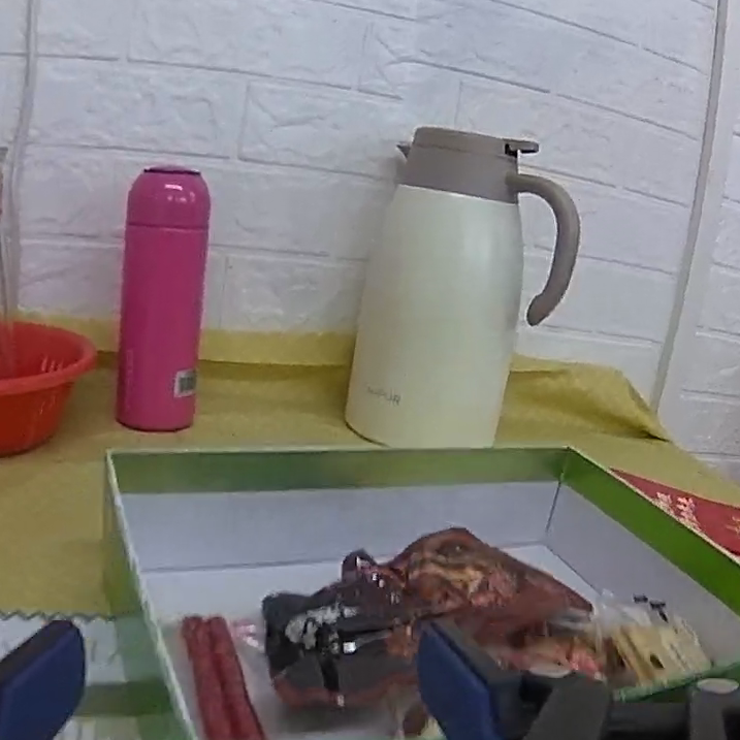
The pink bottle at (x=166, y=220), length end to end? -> Probably 20.1 cm.
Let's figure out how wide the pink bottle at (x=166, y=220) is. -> It's about 6.2 cm across.
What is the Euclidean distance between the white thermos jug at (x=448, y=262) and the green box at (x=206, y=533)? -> ~30.3 cm
